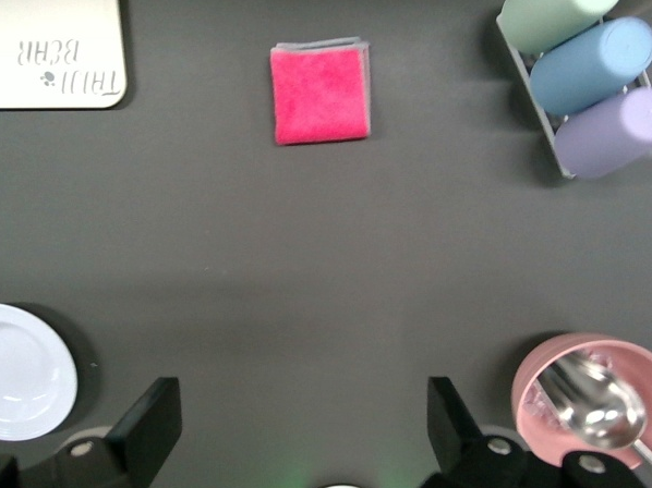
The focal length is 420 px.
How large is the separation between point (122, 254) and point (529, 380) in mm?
569

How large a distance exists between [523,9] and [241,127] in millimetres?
350

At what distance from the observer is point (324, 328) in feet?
2.004

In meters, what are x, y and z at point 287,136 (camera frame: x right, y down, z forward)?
(-0.050, -0.137, 0.539)

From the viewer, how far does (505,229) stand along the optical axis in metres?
0.571

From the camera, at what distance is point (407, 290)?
0.594 m

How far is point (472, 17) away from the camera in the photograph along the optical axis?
51.7cm

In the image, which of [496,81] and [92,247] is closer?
[496,81]

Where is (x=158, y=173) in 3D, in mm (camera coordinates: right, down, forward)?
(-228, -96, 571)

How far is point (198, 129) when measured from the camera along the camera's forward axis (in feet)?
1.826

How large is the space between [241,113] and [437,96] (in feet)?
0.834

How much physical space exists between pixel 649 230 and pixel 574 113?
0.741 feet

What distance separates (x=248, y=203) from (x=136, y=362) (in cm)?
30.3

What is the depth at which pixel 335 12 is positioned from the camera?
52.1 centimetres

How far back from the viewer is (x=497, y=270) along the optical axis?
1.914ft

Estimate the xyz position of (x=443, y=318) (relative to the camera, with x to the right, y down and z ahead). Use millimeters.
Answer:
(167, 106, 601)

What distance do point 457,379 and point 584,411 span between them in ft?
0.535

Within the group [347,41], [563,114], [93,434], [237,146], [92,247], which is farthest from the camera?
[93,434]

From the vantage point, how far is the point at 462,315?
599mm

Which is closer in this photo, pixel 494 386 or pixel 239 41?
pixel 239 41

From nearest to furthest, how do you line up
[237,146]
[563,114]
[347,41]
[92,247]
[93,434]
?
1. [563,114]
2. [347,41]
3. [237,146]
4. [92,247]
5. [93,434]

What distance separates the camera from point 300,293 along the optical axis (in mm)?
601

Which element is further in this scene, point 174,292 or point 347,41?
point 174,292
